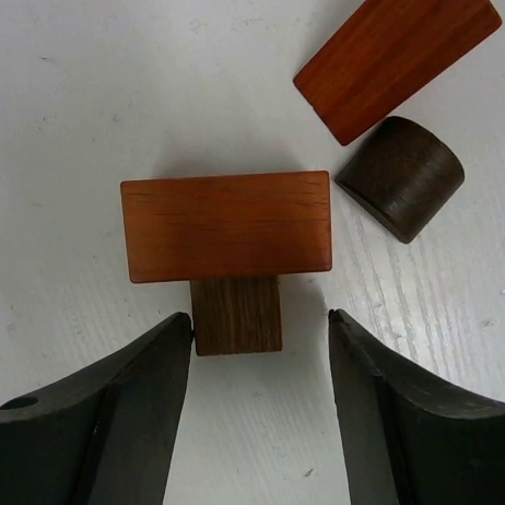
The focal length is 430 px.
Operator: Is the list [the reddish-brown rectangular block seen at (225, 226), the reddish wedge] already sorted by image x from largest to smallest, with x growing rightward?
Robot: no
Operator: Listing the reddish wedge and the reddish-brown rectangular block seen at (225, 226) by position from left to right, someone accidentally reversed the order. Which ended up first, the reddish-brown rectangular block seen at (225, 226) or the reddish wedge?
Robot: the reddish wedge
Operator: If this photo were placed immediately to the left of another photo, would the dark half-round block seen at (403, 177) be closer to the join than to this photo's outer edge?
Robot: yes
Operator: A curtain is raised over the photo from its bottom edge. Which of the reddish-brown rectangular block seen at (225, 226) or the reddish wedge gets covered first?
Robot: the reddish-brown rectangular block
